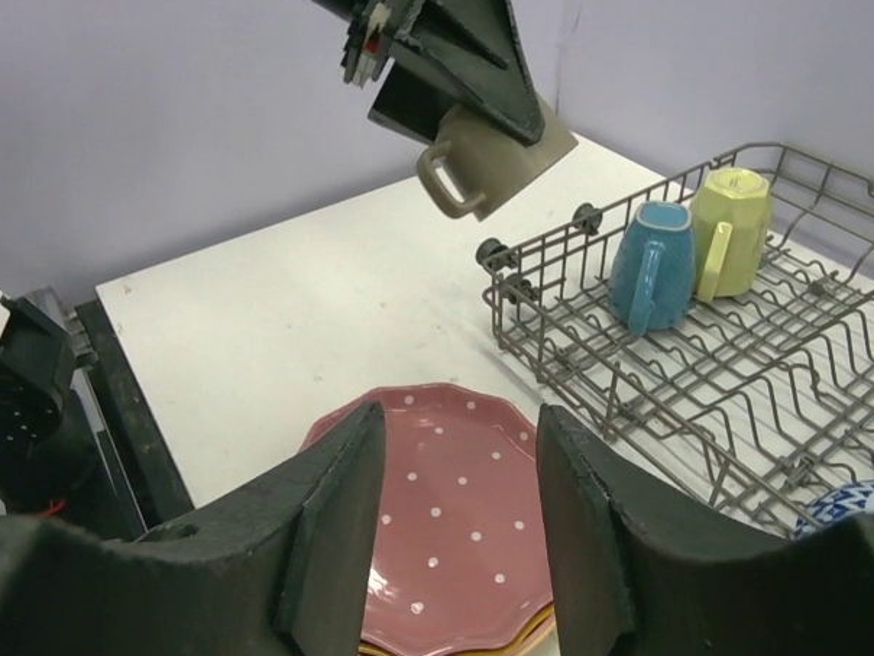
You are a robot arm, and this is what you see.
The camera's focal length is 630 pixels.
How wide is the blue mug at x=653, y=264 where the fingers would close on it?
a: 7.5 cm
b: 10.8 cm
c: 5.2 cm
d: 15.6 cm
a: 7.5 cm

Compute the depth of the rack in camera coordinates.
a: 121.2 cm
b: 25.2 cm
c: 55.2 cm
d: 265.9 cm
c: 55.2 cm

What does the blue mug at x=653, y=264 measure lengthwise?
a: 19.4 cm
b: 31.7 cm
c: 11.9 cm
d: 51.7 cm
c: 11.9 cm

